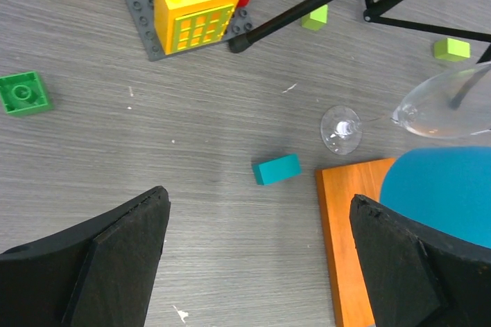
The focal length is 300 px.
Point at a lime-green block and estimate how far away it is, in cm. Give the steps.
Location: (451, 49)
Endpoints: (433, 46), (469, 53)
Size in the image = √((469 - 433)² + (53 - 46)²) = 37 px
Actual size ≈ 5.9 cm
Distance from the camera = focal length · actual size / size in the image = 300 · 5.9 / 37 = 47.8 cm
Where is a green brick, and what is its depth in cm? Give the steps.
Location: (21, 88)
Endpoints: (19, 73), (27, 114)
Size in the image = √((27 - 19)² + (114 - 73)²) = 42 px
Actual size ≈ 3.6 cm
Distance from the camera = focal length · actual size / size in the image = 300 · 3.6 / 42 = 25.7 cm
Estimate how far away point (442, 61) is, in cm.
49.0
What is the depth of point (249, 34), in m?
0.334
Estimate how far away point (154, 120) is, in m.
0.323
